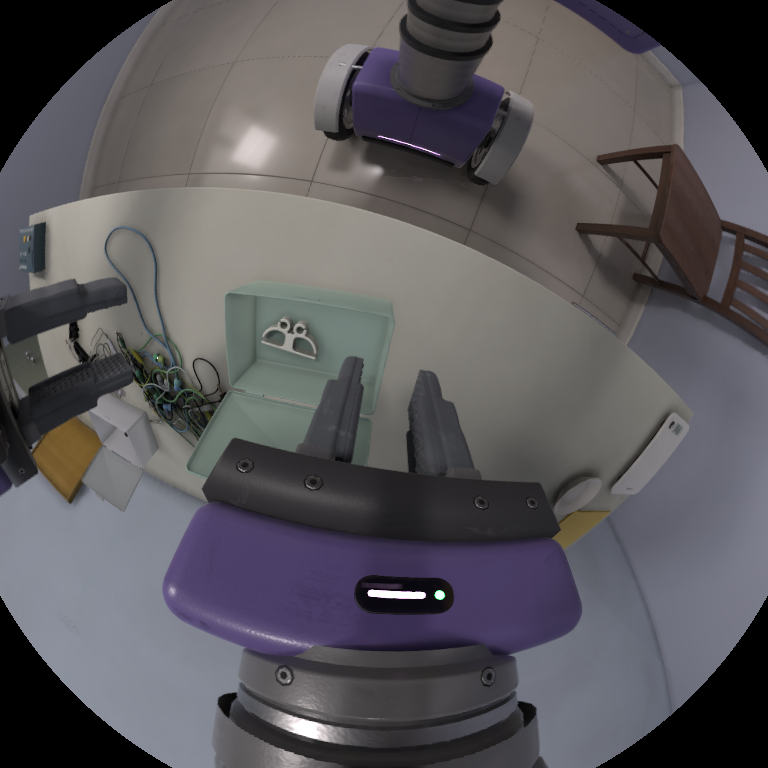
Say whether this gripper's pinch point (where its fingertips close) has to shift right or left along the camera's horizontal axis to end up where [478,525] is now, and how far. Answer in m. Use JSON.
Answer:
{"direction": "right", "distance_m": 0.021}

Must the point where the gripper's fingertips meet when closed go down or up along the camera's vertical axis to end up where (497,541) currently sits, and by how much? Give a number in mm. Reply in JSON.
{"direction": "down", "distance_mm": 39}

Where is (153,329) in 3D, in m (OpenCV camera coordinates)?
(-0.299, -0.071, 0.245)

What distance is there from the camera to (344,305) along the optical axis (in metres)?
0.185

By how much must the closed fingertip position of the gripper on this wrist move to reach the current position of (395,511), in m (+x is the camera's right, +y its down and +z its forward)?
(0.001, 0.029, -0.098)

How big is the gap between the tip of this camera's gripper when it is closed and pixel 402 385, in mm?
127

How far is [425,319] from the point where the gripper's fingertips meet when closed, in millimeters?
114

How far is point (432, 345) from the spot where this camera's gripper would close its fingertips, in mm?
118

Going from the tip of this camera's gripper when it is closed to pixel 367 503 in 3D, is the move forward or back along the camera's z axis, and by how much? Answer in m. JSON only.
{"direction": "back", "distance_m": 0.097}

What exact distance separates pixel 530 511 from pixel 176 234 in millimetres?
356

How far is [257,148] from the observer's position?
638 mm

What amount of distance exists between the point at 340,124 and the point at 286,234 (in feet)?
2.114

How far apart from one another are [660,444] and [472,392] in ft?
1.577

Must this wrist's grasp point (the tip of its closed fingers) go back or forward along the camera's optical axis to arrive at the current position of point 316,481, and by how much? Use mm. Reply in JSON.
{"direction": "back", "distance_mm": 95}

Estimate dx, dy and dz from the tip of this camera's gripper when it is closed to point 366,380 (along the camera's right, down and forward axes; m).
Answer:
(-0.020, -0.004, 0.120)

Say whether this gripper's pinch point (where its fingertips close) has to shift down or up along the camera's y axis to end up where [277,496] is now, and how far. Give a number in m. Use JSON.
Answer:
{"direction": "down", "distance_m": 0.025}

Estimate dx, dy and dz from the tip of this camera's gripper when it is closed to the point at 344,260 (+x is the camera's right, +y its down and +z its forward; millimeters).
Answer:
(-37, -110, 62)

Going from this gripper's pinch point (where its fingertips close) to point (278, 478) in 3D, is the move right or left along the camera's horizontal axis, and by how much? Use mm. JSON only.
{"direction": "left", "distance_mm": 27}

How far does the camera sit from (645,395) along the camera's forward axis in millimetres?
279

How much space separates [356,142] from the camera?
0.654m
